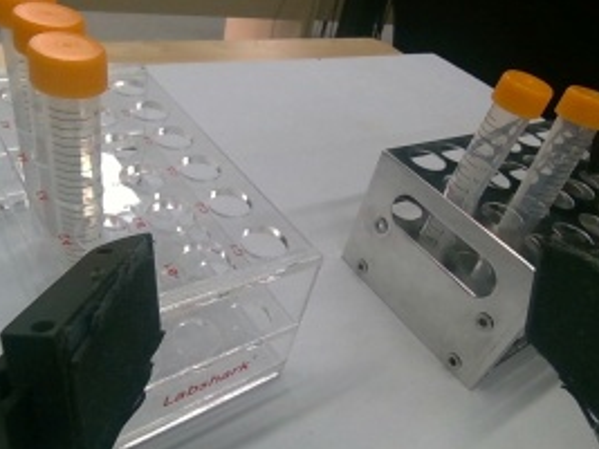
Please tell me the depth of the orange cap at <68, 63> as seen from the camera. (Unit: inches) ~5 in
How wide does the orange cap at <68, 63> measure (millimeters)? ~20 mm
